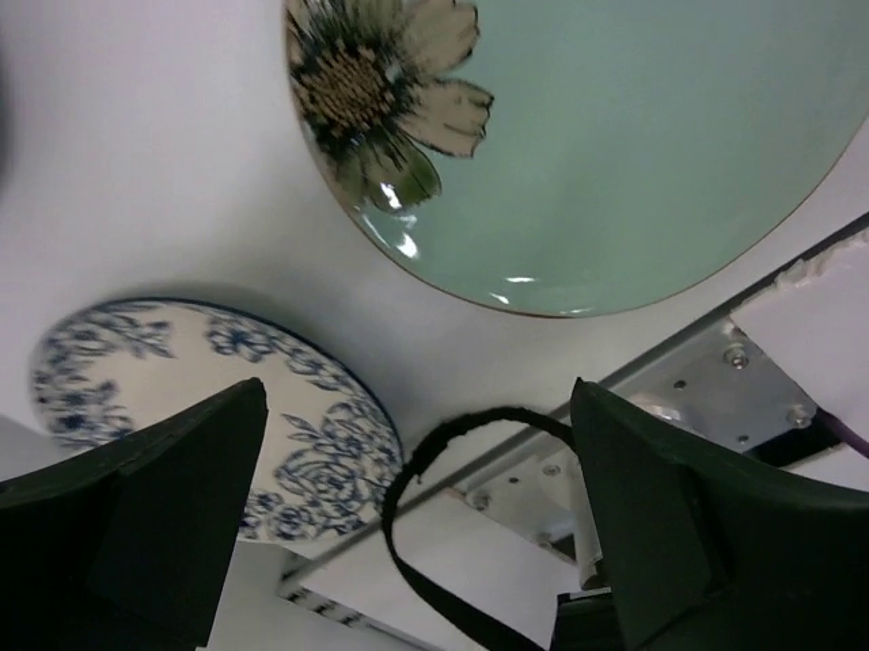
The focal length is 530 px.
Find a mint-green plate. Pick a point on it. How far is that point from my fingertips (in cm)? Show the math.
Where the fingertips would meet: at (415, 392), depth ≈ 14.9 cm
Mint-green plate: at (626, 141), depth ≈ 20.7 cm
Forward = object depth − fingertip depth = 20.7 − 14.9 = 5.8 cm
Right of the fingertips ≈ 8.0 cm
Down from the fingertips ≈ -9.1 cm
Total distance = √(forward² + right² + down²) = √(5.8² + 8.0² + (-9.1)²) = 13.4 cm
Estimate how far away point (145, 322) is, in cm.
27.4
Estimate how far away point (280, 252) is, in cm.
25.3
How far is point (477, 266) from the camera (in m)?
0.242
